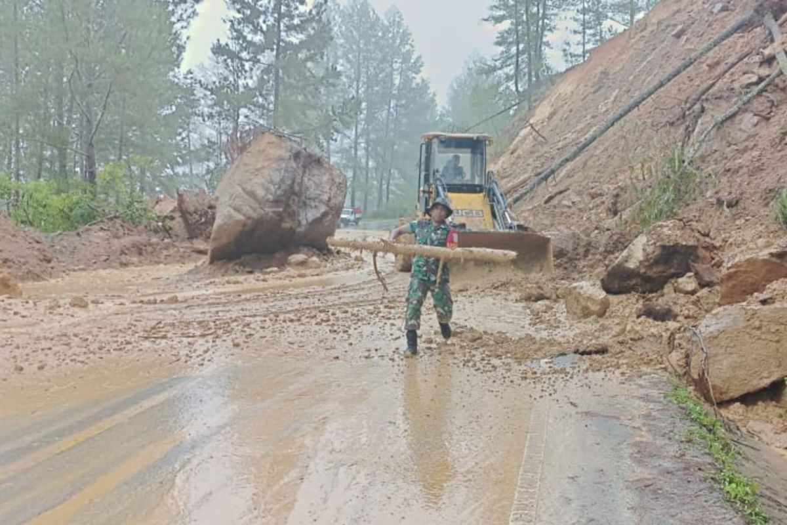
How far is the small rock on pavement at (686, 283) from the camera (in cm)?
880.5
